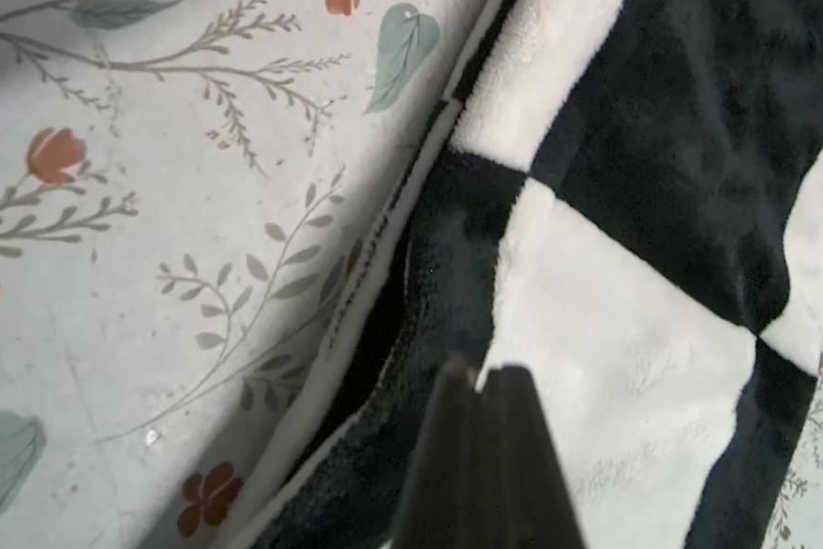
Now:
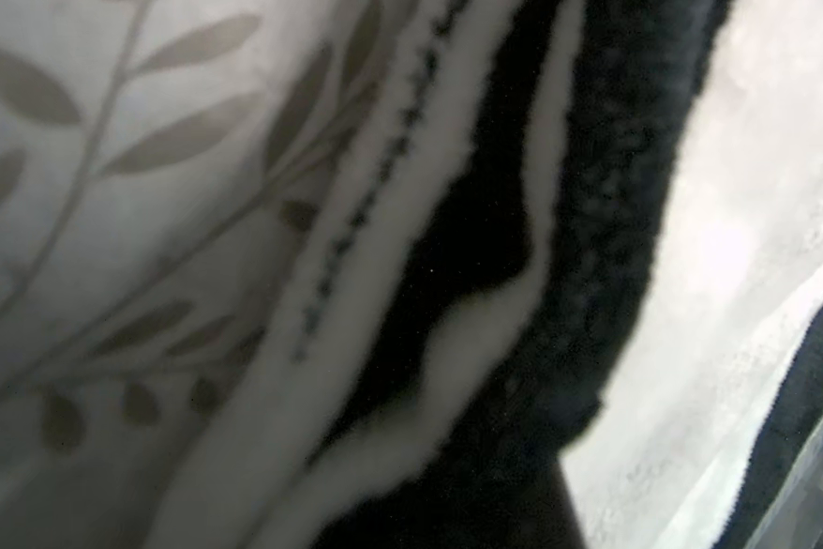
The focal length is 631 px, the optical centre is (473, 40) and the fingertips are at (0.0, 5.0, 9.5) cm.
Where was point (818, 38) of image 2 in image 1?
[590, 247]
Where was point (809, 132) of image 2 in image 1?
[612, 307]
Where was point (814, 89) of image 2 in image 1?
[602, 278]
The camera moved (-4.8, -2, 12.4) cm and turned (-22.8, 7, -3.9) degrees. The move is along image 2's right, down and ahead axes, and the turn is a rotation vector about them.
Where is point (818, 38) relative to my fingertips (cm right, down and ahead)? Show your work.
Same point in image 1: (590, 247)
Lens distortion: small
With the camera's turn undone = (590, 247) rotated by (22.8, -7, 3.9) degrees = (502, -8)
Shift in x = 502 - 818 = -316 px
Pixels from centre = 502 - 473 = 29 px
Depth = (focal length * move right - pixels from centre * move ahead) / shift = (631 * (-4.8) - 29 * 12.4) / (-316) = (-3028.8 - 359.6) / (-316) = -3388.4 / (-316) = 10.7 cm
Right of the camera = (x - centre x) * depth / focal length = (818 - 473) * 10.7 / 631 = 5.9 cm
Down from the camera = (y - centre y) * depth / focal length = (38 - 40) * 10.7 / 631 = 0.0 cm
Offset = (right, down, depth) - fingertips = (5.9, 0.0, 10.7) - (0.0, 5.0, 9.5) = (5.9, -5.0, 1.2) cm
If I closed now, would that point be between the fingertips? no
